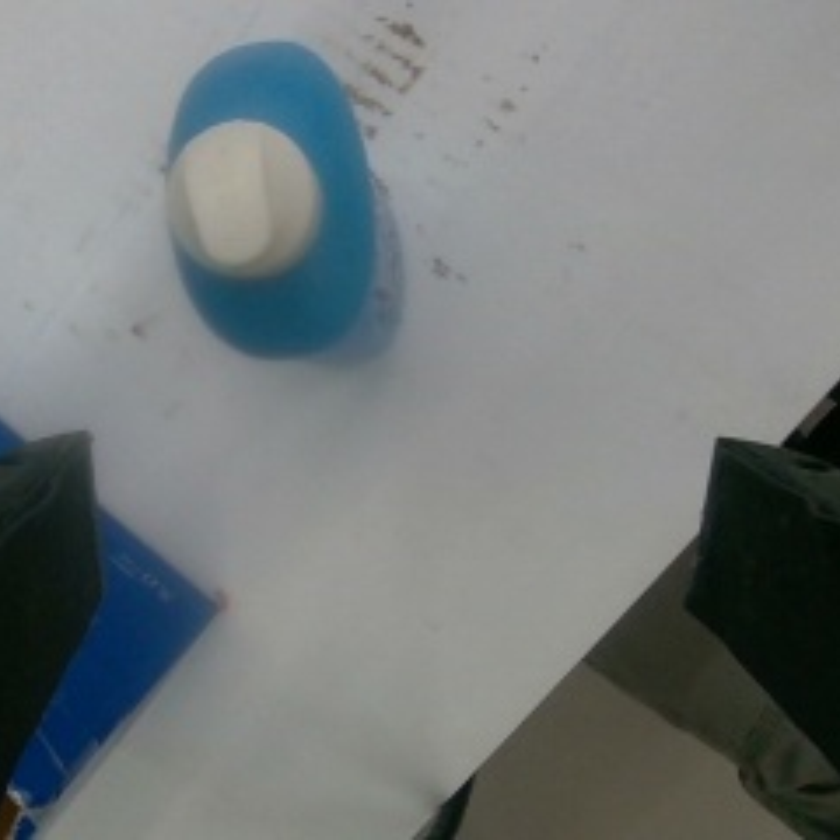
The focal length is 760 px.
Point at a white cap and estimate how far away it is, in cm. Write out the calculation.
Position in the image: (243, 183)
Opposite edges: (245, 120), (245, 278)
Size in the image = 278 - 120 = 158 px
Actual size ≈ 3.4 cm
Depth = focal length × actual size / size in the image = 760 × 3.4 / 158 = 16.4 cm
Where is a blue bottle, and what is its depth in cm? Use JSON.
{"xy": [278, 215], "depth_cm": 15.5}
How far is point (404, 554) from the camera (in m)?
0.355
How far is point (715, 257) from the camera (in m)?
0.323
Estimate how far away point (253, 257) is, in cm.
15.3
